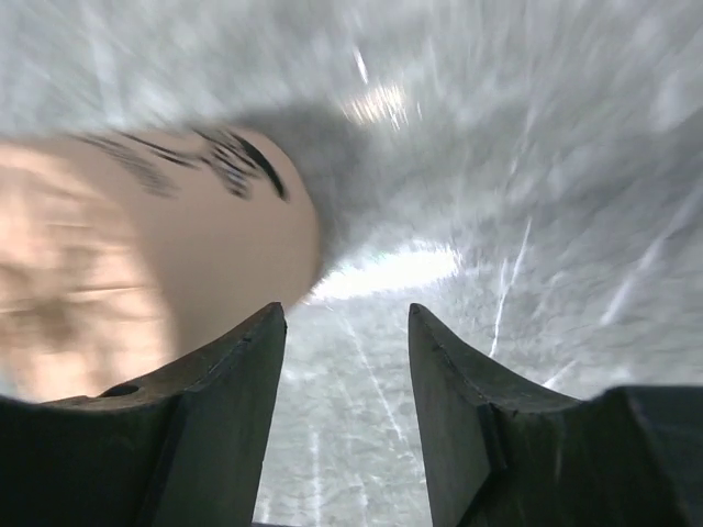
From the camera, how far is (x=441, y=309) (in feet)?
0.708

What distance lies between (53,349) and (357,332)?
141 mm

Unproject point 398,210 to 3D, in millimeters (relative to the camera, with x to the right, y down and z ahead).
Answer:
(18, -24, 206)

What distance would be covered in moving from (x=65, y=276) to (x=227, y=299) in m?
0.049

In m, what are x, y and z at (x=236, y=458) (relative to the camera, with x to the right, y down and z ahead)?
(-0.028, 0.044, 0.097)

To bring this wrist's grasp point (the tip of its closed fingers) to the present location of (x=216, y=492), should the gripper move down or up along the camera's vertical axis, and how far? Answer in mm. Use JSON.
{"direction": "down", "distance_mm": 27}

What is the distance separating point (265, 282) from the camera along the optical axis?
0.583ft

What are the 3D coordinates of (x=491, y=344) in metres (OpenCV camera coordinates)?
(0.065, 0.041, 0.212)

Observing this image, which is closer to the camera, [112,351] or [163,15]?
[112,351]

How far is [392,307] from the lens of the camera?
22.6 cm

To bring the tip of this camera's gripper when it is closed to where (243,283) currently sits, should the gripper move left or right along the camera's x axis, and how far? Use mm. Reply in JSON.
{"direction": "left", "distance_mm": 38}

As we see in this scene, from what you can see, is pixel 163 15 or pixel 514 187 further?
pixel 163 15

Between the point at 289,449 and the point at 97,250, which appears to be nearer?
the point at 97,250

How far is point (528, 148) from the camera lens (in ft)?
0.576

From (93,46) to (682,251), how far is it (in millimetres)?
307

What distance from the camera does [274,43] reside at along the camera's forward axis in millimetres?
200

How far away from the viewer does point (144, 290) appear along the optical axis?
0.124m

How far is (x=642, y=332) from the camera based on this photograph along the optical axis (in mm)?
184

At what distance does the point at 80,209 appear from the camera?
120 millimetres

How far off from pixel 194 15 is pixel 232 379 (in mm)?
194

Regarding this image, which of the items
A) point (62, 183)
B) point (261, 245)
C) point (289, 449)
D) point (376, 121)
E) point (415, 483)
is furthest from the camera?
point (289, 449)

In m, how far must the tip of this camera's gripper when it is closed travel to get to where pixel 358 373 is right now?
0.111

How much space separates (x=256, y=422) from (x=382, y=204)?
0.123 m

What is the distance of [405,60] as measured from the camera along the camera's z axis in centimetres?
18.1

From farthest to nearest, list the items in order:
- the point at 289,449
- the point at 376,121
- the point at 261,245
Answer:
the point at 289,449
the point at 376,121
the point at 261,245

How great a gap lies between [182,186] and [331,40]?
97 millimetres

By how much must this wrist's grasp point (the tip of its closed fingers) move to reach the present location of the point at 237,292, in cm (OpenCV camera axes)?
(-4.0, -0.7, 1.0)
